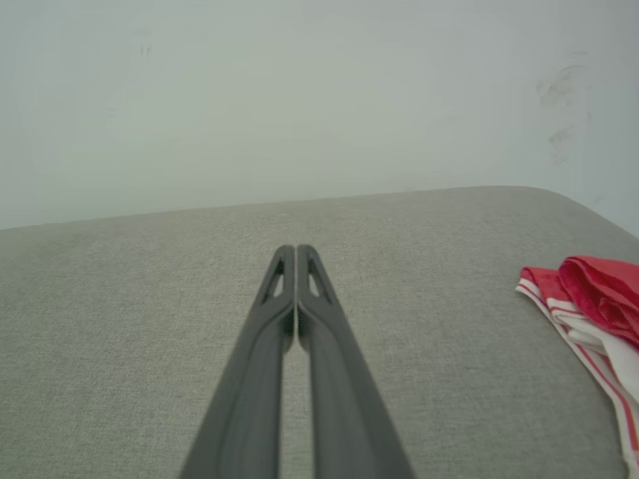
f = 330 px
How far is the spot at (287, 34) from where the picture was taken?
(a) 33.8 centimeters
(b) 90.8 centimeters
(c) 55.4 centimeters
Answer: (c) 55.4 centimeters
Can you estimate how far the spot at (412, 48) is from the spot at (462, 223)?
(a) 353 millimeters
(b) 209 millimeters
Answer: (a) 353 millimeters
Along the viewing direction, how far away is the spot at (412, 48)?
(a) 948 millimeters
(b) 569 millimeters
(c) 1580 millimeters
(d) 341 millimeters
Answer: (b) 569 millimeters
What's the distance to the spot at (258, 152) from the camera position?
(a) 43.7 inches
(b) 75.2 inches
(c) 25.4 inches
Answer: (c) 25.4 inches
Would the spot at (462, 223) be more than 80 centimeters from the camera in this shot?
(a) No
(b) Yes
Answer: (a) No
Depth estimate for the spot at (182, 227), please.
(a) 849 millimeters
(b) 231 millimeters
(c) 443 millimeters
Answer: (c) 443 millimeters
